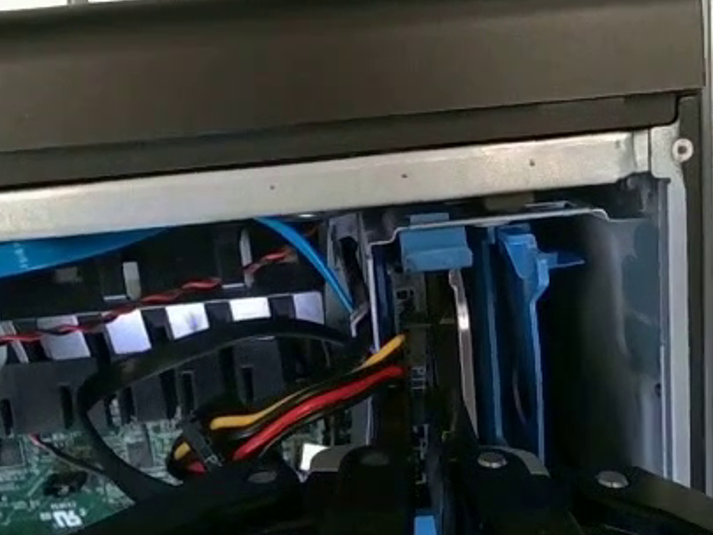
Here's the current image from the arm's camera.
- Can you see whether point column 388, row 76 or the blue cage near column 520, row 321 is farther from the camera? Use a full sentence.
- Of point column 388, row 76 and the blue cage near column 520, row 321, the more remote from the camera is the blue cage near column 520, row 321.
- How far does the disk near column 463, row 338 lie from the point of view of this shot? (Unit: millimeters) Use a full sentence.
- The camera's distance to the disk near column 463, row 338 comes out to 180 mm.
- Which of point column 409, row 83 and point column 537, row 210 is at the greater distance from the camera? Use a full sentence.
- Of the two, point column 409, row 83 and point column 537, row 210, the farther is point column 537, row 210.
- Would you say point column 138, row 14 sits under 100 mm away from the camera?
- No.
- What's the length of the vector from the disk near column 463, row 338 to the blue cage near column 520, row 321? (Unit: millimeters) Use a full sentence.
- The Euclidean distance from the disk near column 463, row 338 to the blue cage near column 520, row 321 measures 33 mm.
